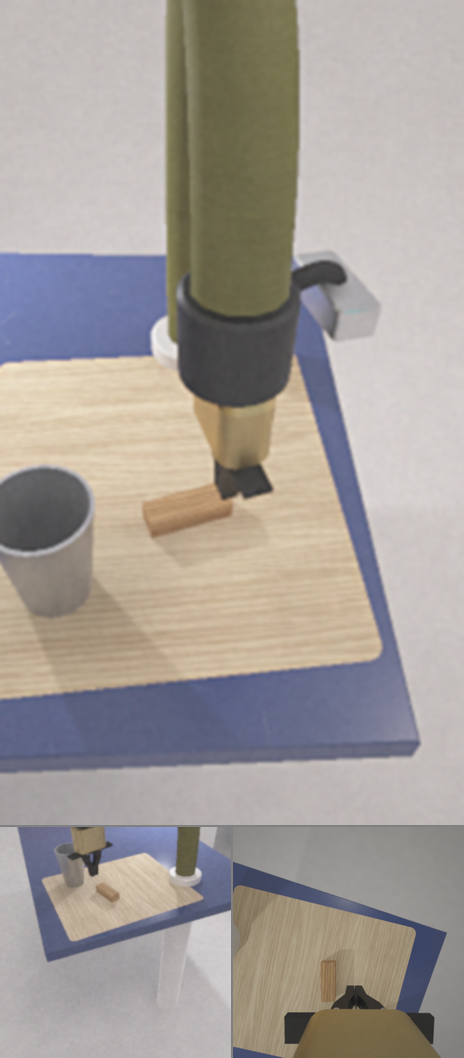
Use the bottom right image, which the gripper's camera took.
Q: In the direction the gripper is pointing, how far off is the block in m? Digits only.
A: 0.065
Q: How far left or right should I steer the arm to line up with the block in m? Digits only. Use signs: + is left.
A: 0.043
